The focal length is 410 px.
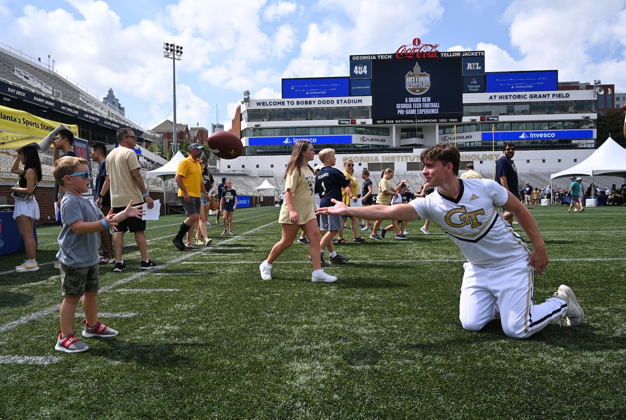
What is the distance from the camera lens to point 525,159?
6169 cm

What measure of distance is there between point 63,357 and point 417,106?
199 feet

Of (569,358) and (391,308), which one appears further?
(391,308)

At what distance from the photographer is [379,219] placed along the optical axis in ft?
9.73

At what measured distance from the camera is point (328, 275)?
4879mm

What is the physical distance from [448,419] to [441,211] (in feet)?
4.83

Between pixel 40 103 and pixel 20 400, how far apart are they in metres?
36.4

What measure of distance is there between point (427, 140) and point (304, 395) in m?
66.6

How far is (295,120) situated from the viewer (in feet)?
214

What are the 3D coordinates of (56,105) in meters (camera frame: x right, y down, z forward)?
(-21.17, -8.61, 33.62)

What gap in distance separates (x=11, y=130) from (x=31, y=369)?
700 centimetres

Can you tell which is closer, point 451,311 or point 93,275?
point 93,275

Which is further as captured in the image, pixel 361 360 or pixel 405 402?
pixel 361 360

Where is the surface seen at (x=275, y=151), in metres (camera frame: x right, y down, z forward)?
(-6.00, -9.41, 65.44)

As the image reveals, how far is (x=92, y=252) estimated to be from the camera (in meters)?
2.90

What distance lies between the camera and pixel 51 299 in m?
4.16

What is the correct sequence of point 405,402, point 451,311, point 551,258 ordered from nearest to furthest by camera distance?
1. point 405,402
2. point 451,311
3. point 551,258

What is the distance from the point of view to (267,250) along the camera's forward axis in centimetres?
775

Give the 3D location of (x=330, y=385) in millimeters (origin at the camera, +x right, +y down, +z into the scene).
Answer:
(93, 952, 2213)

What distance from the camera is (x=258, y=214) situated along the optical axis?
23.3 meters

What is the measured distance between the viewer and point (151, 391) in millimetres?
2180

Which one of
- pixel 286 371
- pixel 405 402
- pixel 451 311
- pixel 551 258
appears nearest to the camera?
pixel 405 402

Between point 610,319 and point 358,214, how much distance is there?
223 centimetres
